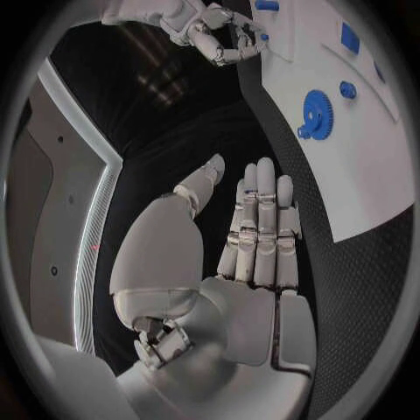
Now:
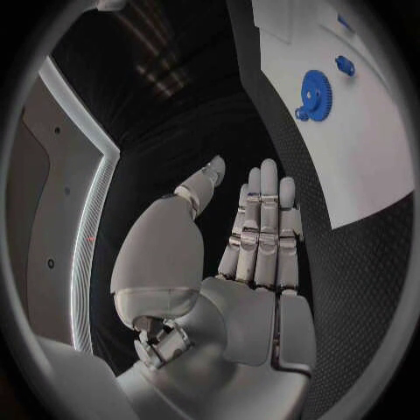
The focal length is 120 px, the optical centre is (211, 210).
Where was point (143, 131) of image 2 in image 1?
[146, 141]
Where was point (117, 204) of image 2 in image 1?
[120, 213]
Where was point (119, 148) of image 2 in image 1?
[122, 157]
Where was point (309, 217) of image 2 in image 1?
[310, 223]
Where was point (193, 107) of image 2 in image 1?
[195, 116]
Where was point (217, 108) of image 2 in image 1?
[218, 117]
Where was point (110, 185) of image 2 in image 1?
[113, 194]
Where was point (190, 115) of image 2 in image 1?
[191, 125]
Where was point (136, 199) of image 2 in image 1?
[139, 209]
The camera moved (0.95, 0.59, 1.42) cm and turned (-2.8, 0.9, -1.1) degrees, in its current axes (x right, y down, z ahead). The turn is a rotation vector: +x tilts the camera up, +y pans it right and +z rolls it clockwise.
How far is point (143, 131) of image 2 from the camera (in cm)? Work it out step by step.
Match in image 1: (146, 141)
Lens distortion: too large to triangulate
Estimated depth ≈ 126.8 cm
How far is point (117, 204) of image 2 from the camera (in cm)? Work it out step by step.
Match in image 1: (120, 213)
Lens distortion: too large to triangulate
Estimated depth ≈ 119.5 cm
